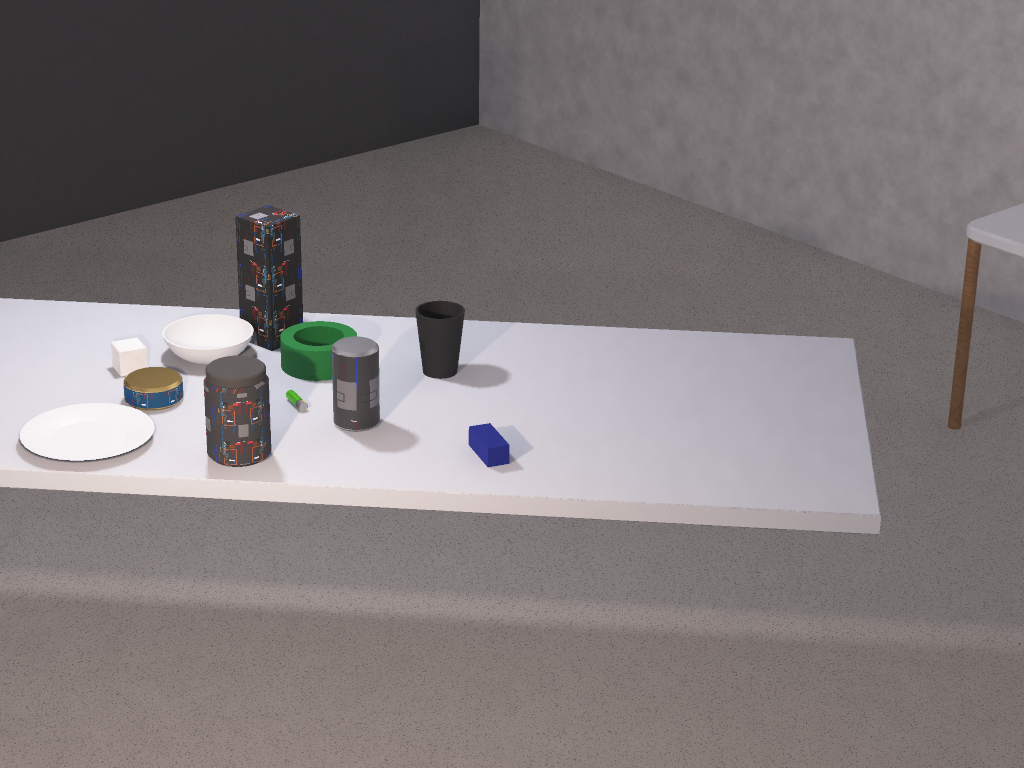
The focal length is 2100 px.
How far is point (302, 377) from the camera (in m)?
3.14
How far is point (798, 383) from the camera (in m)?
3.15
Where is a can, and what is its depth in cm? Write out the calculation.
Location: (356, 384)
Endpoints: (354, 337), (357, 431)
Size in pixels = sqrt((357 - 354)^2 + (431 - 337)^2) = 94 px
Actual size: about 13.3 cm
Depth = focal length * actual size / size in pixels = 2100 * 13.3 / 94 = 297.1 cm
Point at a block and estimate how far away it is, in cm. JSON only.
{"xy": [489, 445], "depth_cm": 287.7}
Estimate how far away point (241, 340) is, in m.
3.23
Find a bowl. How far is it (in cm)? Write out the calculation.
Location: (207, 337)
Endpoints: (166, 342), (252, 334)
Size in pixels = sqrt((252 - 166)^2 + (342 - 334)^2) = 86 px
Actual size: about 13.2 cm
Depth = focal length * actual size / size in pixels = 2100 * 13.2 / 86 = 322.3 cm
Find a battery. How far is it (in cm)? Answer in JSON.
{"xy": [297, 400], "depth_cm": 303.8}
